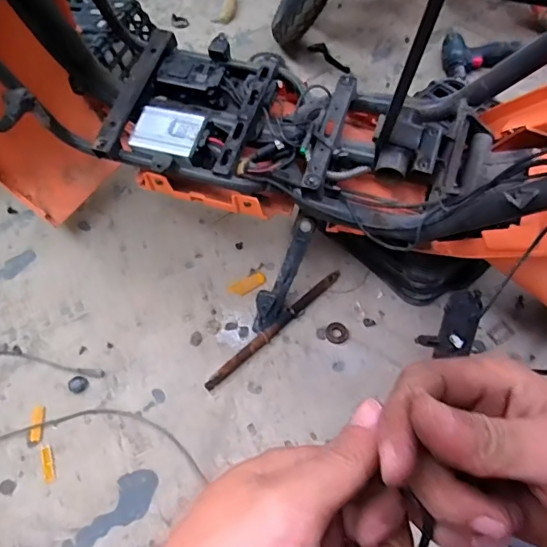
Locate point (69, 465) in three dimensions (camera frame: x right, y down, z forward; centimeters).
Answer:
(-26.7, 25.1, 63.9)

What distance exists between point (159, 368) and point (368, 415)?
1.869 feet

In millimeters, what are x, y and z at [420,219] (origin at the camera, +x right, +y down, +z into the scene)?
(178, -66, 588)

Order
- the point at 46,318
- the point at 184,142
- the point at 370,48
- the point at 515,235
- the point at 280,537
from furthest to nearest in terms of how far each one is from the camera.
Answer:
1. the point at 370,48
2. the point at 46,318
3. the point at 184,142
4. the point at 515,235
5. the point at 280,537

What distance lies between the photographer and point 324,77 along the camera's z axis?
113.1cm

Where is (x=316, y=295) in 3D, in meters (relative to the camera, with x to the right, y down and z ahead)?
(0.070, 0.036, 0.798)

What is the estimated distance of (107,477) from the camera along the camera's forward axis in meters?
0.632

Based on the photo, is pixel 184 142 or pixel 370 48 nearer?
pixel 184 142

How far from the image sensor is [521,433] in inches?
6.75

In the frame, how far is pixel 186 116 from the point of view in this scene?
26.79 inches

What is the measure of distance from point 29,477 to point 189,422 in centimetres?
21.0

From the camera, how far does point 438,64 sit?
1226 mm

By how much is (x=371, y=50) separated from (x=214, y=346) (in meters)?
0.856

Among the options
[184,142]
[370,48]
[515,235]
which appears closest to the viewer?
[515,235]

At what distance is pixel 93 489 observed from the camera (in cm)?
62.4

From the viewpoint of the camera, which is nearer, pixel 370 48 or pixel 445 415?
pixel 445 415

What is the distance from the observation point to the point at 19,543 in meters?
0.582

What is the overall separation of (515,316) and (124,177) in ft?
2.393

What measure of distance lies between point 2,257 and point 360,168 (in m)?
0.601

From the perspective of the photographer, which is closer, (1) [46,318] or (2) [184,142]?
(2) [184,142]

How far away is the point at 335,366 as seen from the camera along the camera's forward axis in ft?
2.404

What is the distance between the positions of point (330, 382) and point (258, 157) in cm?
34.1

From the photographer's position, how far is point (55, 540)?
1.930ft
